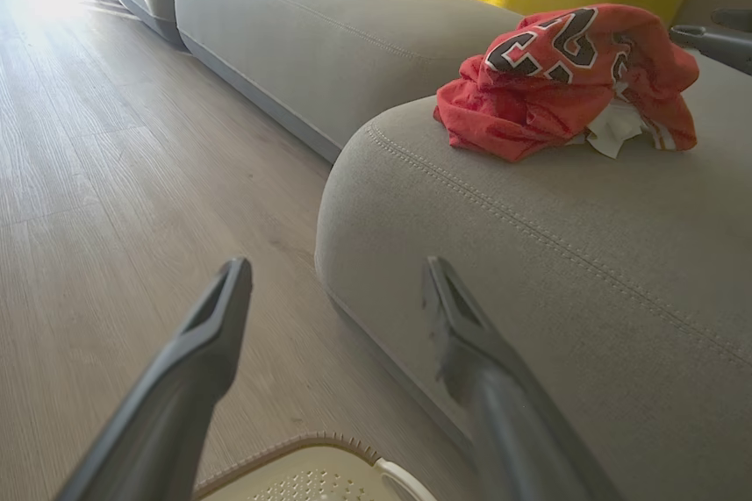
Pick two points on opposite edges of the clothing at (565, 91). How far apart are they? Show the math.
Actual span ≈ 11.3 cm
Opposite edges: (560, 10), (569, 142)
Span in pixels = √((569 − 560)² + (142 − 10)²) = 132 px
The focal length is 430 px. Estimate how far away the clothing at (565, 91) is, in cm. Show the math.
Distance from the camera = focal length × actual span ÷ span in pixels = 430 × 11.3 ÷ 132 = 36.8 cm
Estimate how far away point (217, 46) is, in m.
1.244
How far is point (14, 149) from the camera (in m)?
0.969
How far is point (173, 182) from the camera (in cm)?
92.8
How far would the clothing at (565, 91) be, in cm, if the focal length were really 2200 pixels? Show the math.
Distance from the camera = focal length × actual span ÷ span in pixels = 2200 × 11.3 ÷ 132 = 188.3 cm
